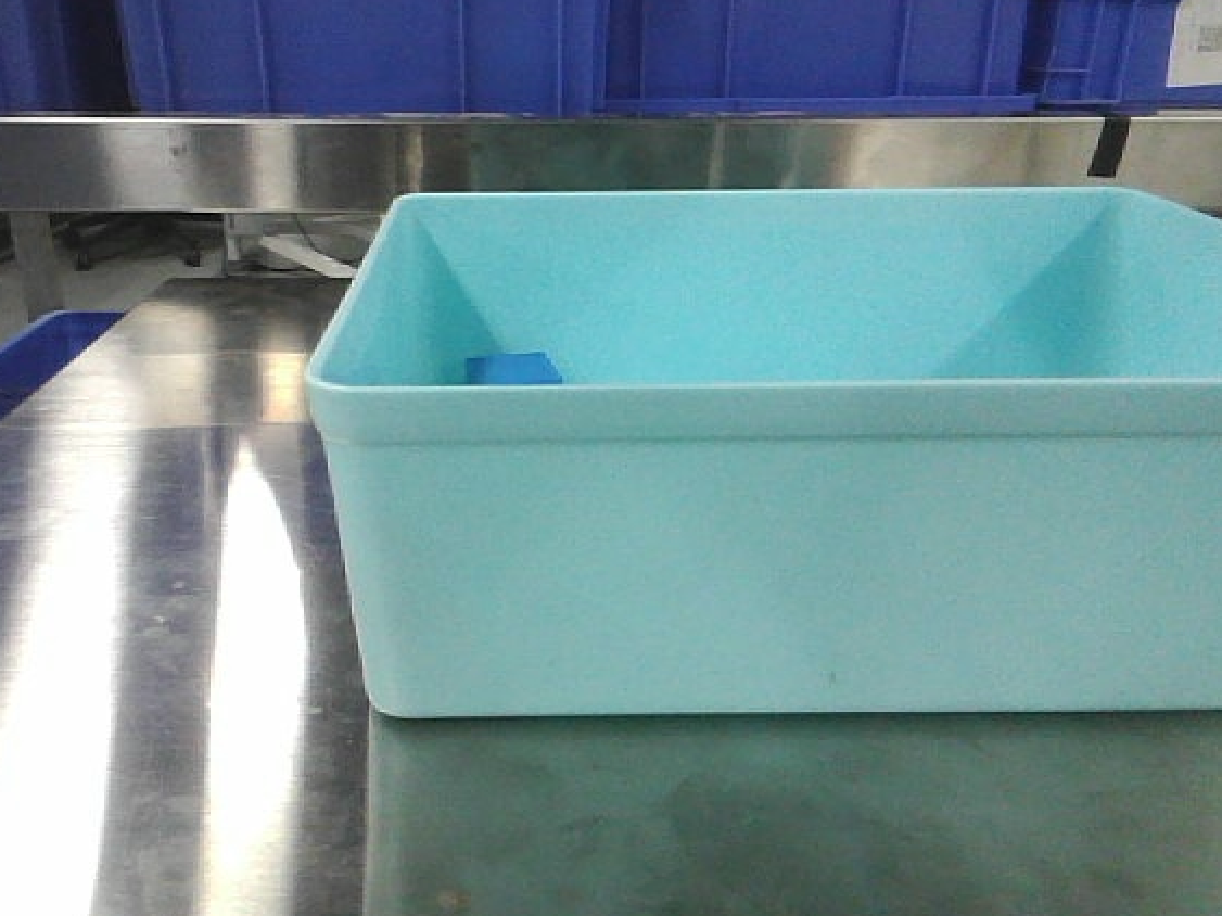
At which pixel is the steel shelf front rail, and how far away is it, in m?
(137, 163), 0.686 m
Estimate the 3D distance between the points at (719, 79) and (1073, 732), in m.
0.666
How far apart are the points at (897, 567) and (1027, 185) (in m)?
0.274
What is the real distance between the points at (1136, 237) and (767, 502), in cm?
29.1
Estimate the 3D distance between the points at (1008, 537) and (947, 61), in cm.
69.6
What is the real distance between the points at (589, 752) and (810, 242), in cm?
27.0
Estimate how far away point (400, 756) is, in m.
0.294
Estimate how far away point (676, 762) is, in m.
0.295
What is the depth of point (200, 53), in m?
0.741
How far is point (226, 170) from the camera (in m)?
0.683
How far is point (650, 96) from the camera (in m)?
0.839
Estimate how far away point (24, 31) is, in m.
0.716
